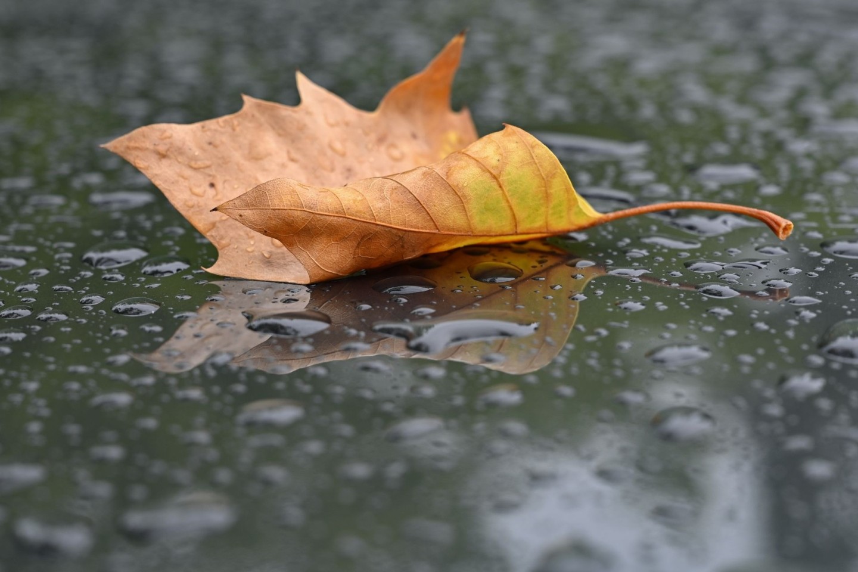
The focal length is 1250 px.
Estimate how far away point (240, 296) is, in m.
0.241
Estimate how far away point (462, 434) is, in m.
0.198
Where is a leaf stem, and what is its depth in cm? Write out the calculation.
Pixel: (734, 209)
Edges: (583, 226), (791, 223)
Apparent size = sqrt((791 - 583)^2 + (226 - 223)^2) = 208 px
Real size ≈ 4.2 cm
Distance = focal length * real size / apparent size = 1250 * 4.2 / 208 = 25.2 cm
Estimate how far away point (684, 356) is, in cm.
21.6
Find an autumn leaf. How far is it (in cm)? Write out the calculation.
Pixel: (364, 183)
Edges: (111, 148), (791, 224)
Apparent size = sqrt((791 - 111)^2 + (224 - 148)^2) = 684 px
Real size ≈ 13.9 cm
Distance = focal length * real size / apparent size = 1250 * 13.9 / 684 = 25.4 cm
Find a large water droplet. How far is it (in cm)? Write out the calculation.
Pixel: (180, 519)
Edges: (119, 527), (235, 511)
Apparent size = sqrt((235 - 119)^2 + (527 - 511)^2) = 117 px
Real size ≈ 1.7 cm
Distance = focal length * real size / apparent size = 1250 * 1.7 / 117 = 18.2 cm
